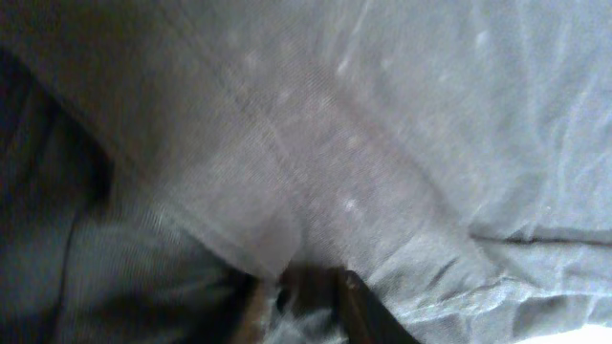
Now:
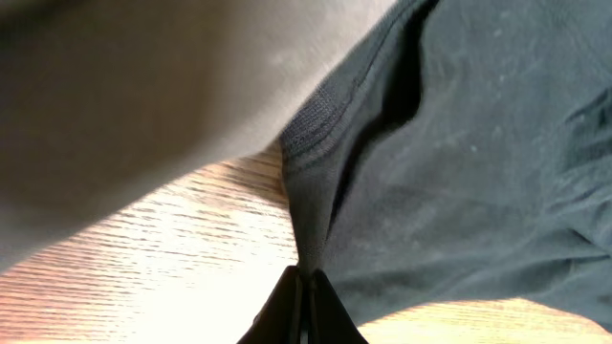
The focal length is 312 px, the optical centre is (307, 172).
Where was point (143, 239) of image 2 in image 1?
out of view
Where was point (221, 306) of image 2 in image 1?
out of view
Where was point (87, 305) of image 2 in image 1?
out of view
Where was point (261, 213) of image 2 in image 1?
out of view
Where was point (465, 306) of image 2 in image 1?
out of view
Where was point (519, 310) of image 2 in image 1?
out of view
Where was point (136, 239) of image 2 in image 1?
out of view
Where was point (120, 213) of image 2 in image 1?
out of view
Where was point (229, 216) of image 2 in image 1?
out of view
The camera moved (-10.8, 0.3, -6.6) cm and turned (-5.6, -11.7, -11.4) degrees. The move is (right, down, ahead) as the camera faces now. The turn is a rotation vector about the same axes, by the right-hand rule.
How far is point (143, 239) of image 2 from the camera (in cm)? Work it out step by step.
In image 1: out of view, so can't triangulate
Estimated depth ≈ 12.8 cm
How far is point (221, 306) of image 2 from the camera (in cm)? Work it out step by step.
In image 1: out of view, so can't triangulate
Estimated depth ≈ 15.4 cm
